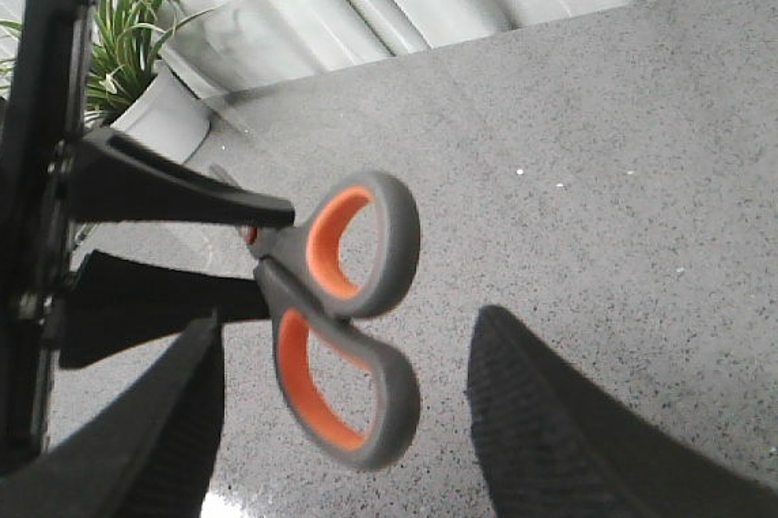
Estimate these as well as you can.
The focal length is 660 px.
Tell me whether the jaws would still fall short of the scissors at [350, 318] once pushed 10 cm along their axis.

no

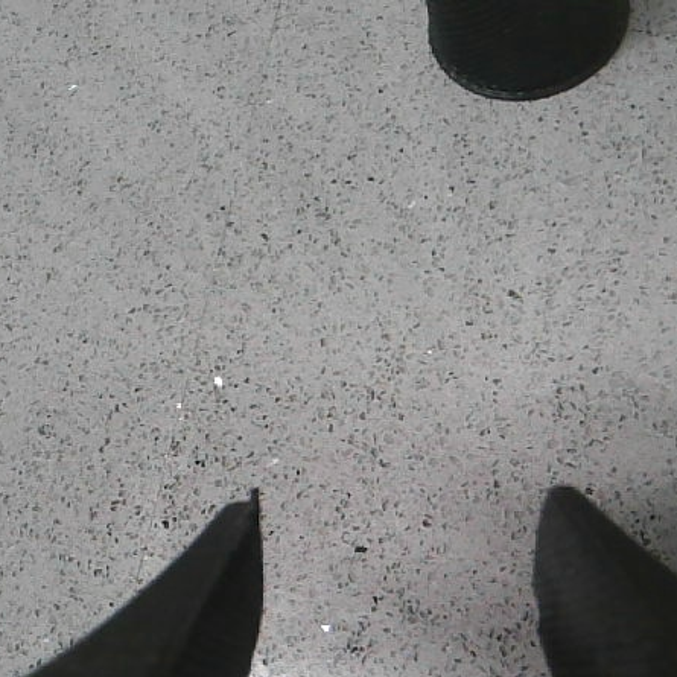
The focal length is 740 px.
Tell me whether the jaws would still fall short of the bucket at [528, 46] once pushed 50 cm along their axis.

no

